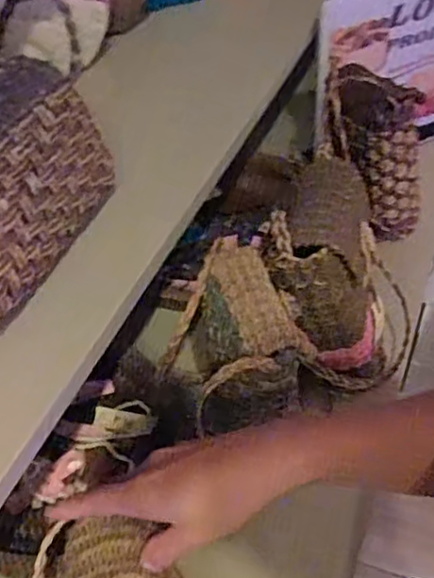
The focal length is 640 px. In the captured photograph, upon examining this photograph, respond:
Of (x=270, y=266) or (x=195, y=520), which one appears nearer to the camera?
(x=195, y=520)

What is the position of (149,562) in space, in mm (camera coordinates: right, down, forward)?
(-42, 175, 397)

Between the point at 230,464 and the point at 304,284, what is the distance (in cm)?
20.0

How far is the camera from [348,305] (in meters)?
0.547

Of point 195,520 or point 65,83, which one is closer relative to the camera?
point 195,520

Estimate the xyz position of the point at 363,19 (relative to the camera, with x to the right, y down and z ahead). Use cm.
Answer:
(17.8, -31.9, 78.0)

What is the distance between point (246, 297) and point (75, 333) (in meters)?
0.902

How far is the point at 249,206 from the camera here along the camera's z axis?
0.823 metres

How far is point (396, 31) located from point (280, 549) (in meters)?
0.650

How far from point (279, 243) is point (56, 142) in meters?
0.181

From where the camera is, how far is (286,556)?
522mm

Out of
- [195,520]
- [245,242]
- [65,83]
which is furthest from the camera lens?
[245,242]

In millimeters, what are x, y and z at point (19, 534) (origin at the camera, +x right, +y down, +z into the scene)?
(-168, 211, 541)

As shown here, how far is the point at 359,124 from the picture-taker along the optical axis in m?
0.672

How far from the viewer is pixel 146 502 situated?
0.369 m

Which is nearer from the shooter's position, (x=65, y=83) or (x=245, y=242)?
(x=65, y=83)

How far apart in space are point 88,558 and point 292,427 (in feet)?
0.526

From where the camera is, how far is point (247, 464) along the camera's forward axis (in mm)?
364

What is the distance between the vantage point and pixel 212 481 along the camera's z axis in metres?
0.362

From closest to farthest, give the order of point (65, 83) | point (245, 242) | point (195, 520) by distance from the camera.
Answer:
point (195, 520) → point (65, 83) → point (245, 242)

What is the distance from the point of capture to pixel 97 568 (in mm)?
396

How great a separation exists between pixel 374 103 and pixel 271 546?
441 millimetres

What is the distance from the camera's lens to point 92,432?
2.002 feet
